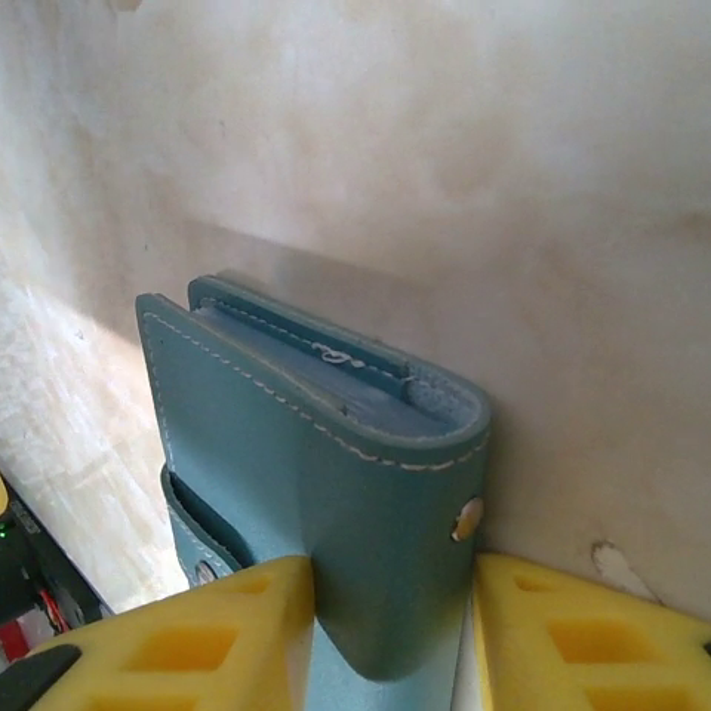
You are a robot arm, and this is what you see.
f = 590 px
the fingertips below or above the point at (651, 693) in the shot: above
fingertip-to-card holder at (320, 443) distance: 31 mm
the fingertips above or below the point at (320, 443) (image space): below
